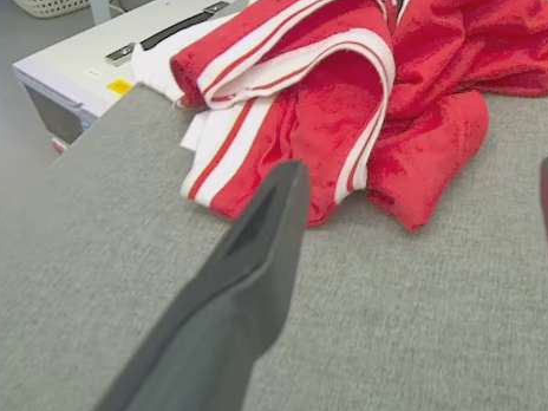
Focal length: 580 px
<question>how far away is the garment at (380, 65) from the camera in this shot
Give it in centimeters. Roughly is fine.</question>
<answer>22 centimeters</answer>
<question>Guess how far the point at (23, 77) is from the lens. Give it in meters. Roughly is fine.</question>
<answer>0.78 meters</answer>
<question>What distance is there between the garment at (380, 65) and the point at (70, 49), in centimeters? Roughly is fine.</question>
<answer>66 centimeters</answer>
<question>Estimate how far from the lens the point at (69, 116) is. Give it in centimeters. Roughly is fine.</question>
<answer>74 centimeters</answer>
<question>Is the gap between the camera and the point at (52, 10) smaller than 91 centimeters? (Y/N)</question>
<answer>N</answer>
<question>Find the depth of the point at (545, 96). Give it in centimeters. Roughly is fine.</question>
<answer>26 centimeters</answer>
